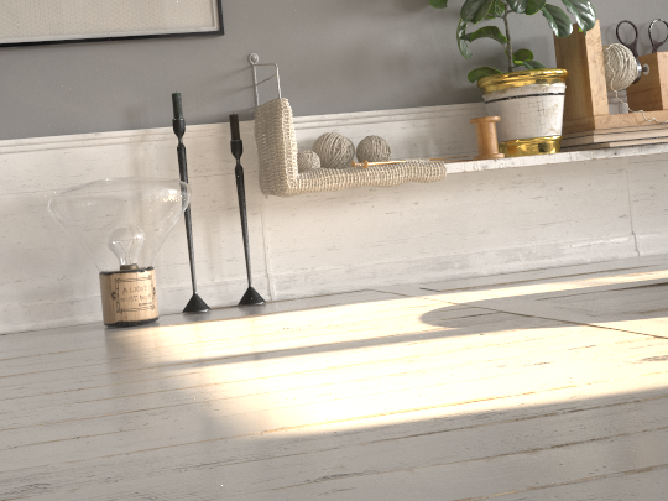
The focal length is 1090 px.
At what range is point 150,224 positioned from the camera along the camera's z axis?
10.2 feet

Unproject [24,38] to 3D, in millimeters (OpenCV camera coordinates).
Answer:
(-974, -664, 3345)

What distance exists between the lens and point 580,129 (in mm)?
3794

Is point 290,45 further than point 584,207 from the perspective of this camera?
No

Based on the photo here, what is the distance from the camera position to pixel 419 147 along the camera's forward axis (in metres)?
3.80

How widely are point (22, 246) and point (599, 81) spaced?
1.97 metres

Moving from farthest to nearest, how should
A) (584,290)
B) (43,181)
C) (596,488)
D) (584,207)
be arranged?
1. (584,207)
2. (43,181)
3. (584,290)
4. (596,488)

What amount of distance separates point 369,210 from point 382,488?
2.53 m

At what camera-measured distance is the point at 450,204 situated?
3837mm

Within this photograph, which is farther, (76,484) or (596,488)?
(76,484)

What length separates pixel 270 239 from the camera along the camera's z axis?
3.64 m

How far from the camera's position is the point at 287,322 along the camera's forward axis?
2.94m

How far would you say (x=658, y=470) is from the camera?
4.07ft

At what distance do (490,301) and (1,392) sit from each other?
1.38 m

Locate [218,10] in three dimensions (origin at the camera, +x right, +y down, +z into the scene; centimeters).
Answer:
(-38, -79, 353)

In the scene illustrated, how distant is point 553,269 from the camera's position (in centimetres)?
383

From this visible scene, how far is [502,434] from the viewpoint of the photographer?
57.8 inches

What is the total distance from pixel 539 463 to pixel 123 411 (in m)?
0.81

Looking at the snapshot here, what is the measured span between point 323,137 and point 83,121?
30.7 inches

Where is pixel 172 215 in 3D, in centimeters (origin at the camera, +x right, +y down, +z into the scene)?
(-47, -10, 315)

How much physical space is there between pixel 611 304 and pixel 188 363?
1044 millimetres

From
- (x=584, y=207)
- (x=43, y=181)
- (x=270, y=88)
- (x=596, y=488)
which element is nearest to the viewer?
(x=596, y=488)

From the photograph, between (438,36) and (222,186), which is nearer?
(222,186)
